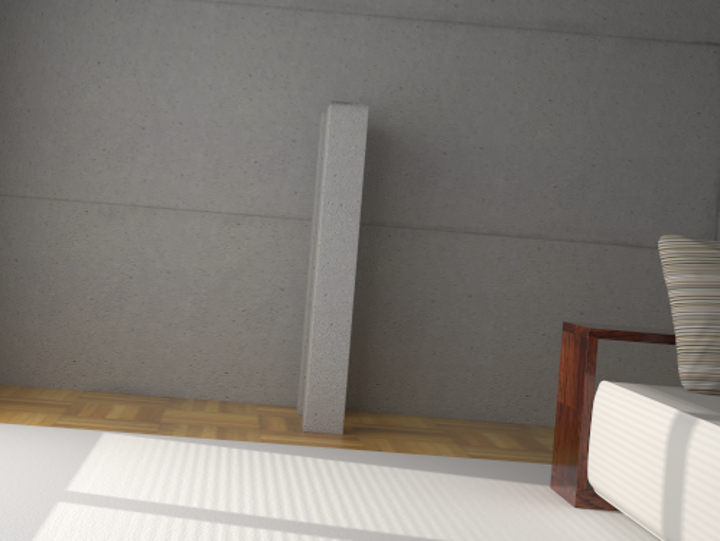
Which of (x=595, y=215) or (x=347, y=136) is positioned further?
(x=595, y=215)

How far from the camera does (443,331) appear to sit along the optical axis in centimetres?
752

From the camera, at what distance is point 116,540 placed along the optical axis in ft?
13.0

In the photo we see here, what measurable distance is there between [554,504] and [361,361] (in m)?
2.43

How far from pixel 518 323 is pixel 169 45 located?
2608mm

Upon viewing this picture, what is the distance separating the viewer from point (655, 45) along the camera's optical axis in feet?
24.9

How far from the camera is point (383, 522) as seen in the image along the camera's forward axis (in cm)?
456

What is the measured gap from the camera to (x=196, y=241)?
7363 mm

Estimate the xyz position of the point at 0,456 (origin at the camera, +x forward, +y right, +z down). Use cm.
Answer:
(512, -146, 75)

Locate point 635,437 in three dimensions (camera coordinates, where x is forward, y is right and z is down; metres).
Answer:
(4.57, 0.96, 0.58)

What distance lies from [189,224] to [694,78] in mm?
3092

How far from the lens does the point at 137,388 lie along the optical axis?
24.1ft

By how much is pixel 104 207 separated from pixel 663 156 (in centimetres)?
329

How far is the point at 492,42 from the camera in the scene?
7498 mm

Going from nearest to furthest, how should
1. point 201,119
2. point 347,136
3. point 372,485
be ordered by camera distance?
point 372,485 < point 347,136 < point 201,119

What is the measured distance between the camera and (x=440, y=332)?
7520 mm

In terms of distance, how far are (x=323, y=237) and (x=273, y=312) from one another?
1.08m

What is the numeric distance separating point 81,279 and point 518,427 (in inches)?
104

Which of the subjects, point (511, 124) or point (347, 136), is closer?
point (347, 136)

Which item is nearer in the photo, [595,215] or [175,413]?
[175,413]

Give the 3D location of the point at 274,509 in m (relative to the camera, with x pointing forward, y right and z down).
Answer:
(4.61, -0.31, 0.86)

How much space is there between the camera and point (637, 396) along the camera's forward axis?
184 inches

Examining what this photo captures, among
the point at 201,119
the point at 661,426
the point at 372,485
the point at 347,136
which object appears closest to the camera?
the point at 661,426
